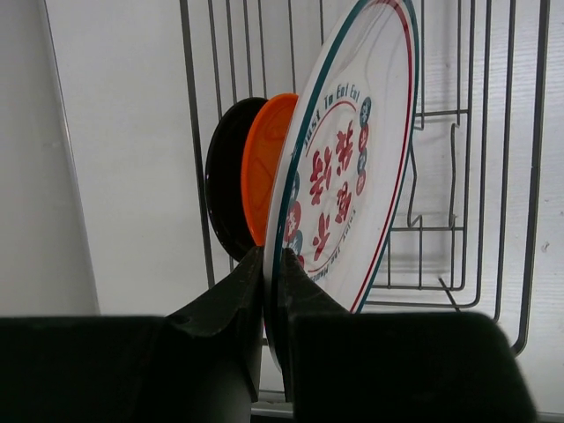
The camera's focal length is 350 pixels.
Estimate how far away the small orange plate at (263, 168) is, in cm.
27.5
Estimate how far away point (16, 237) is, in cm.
41.6
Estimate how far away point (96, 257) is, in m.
0.464
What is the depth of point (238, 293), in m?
0.091
